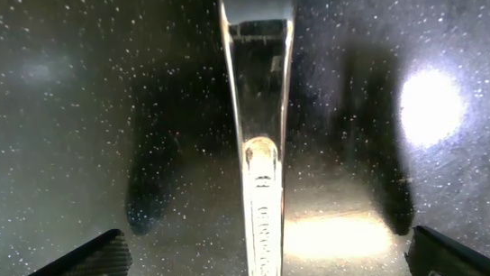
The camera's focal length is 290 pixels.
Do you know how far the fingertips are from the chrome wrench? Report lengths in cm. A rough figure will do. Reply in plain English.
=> Around 7 cm, I'd say.
